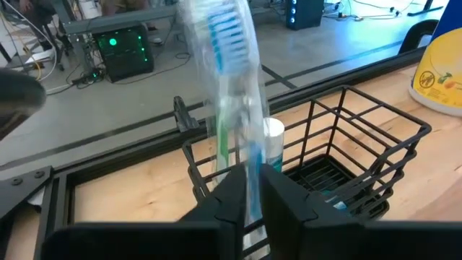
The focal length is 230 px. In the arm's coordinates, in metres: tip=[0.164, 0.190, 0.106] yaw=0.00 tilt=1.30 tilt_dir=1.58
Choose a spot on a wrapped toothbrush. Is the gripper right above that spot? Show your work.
Wrapped toothbrush: at (229, 66)
Going straight down, the gripper lands at: (254, 172)
Gap right in the image ~ -0.009 m
Gap up in the image ~ 0.017 m
Image right, in the arm's axes = (cos(yaw), sin(yaw)) = (cos(0.00), sin(0.00)) = (1.000, 0.000)
Image up, in the arm's axes = (-sin(yaw), cos(yaw)) = (0.000, 1.000)
Move = gap right * image right + gap up * image up = -0.009 * (1.000, 0.000) + 0.017 * (0.000, 1.000) = (-0.009, 0.017) m
Target = tip + move = (0.164, 0.190) + (-0.009, 0.017) = (0.155, 0.207) m
Length of the move = sqrt((-0.009)**2 + 0.017**2) = 0.019 m
Lined up (within 0.02 m)? 0.019 < 0.02, so yes
